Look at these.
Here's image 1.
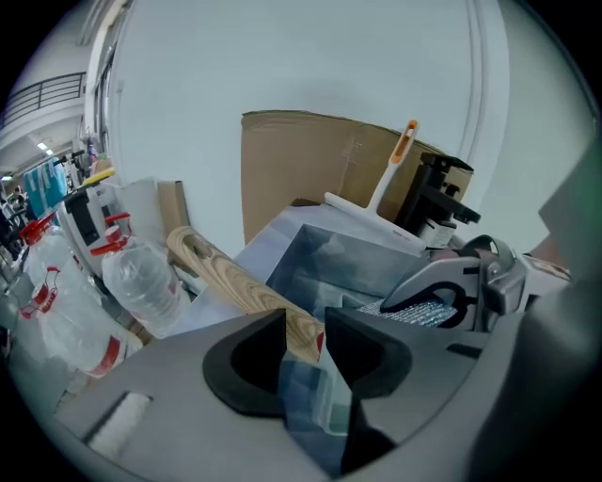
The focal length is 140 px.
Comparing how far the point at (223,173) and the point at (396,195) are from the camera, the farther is the point at (223,173).
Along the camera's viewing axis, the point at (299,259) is 290 millimeters out.
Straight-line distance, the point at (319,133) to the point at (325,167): 80 millimeters.
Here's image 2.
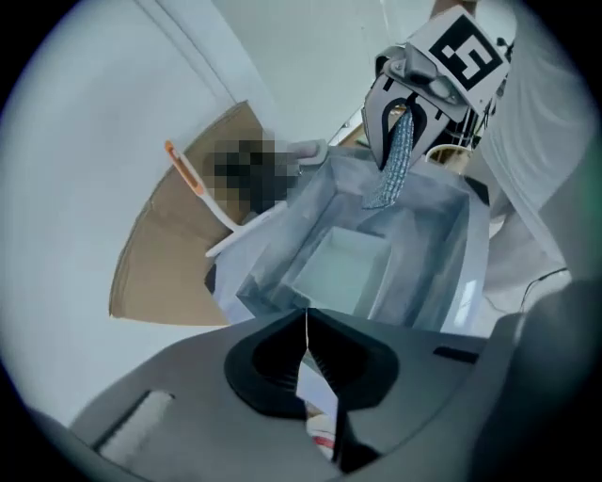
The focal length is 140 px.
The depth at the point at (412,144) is 127 millimeters.
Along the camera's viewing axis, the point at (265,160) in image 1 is 343 millimeters out.
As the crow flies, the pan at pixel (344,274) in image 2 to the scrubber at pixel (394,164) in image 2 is 240 millimeters.
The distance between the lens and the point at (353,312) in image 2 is 246 millimeters.
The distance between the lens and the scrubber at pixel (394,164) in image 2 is 127 millimeters.
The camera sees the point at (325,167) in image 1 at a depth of 311 millimeters.
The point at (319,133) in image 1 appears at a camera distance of 277 millimeters.
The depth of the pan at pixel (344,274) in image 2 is 307 millimeters.
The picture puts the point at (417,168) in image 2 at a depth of 239 millimeters.
